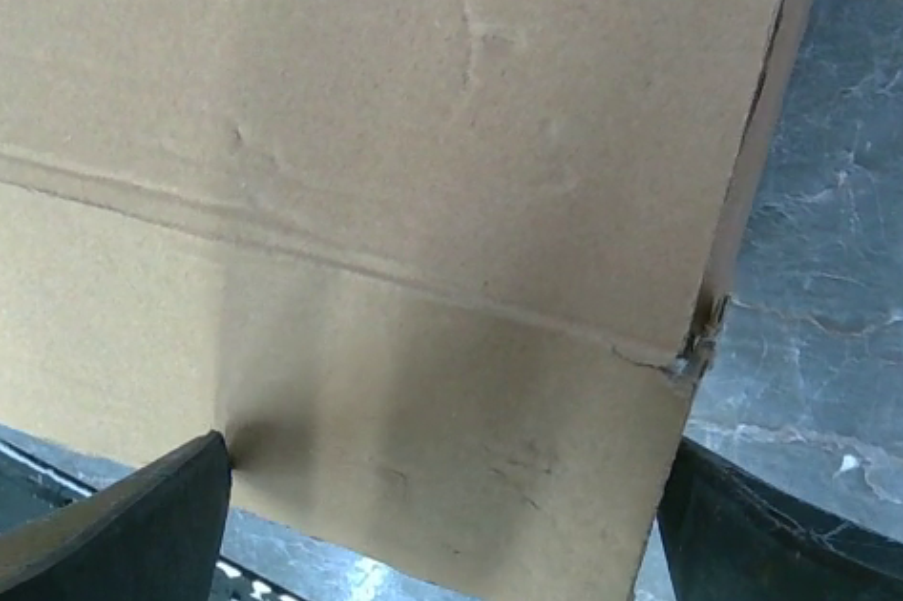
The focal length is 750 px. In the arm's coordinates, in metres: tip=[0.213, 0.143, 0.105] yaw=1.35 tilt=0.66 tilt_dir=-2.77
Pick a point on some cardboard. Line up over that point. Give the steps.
Cardboard: pixel (367, 191)
Spot straight below the gripper: (437, 454)
Error right in the picture ≈ -0.005 m
Error up in the picture ≈ 0.053 m
Picture right, in the arm's axes = (cos(yaw), sin(yaw)) = (cos(1.35), sin(1.35)) = (0.219, 0.976)
Picture up, in the arm's axes = (-sin(yaw), cos(yaw)) = (-0.976, 0.219)
Move = error right · picture right + error up · picture up = -0.005 · (0.219, 0.976) + 0.053 · (-0.976, 0.219) = (-0.053, 0.007) m
Goal = tip + move = (0.213, 0.143) + (-0.053, 0.007) = (0.160, 0.150) m
Length of the move = √((-0.053)² + 0.007²) = 0.053 m
Lined up before the move (within 0.02 m)? 0.053 ≥ 0.02, so no
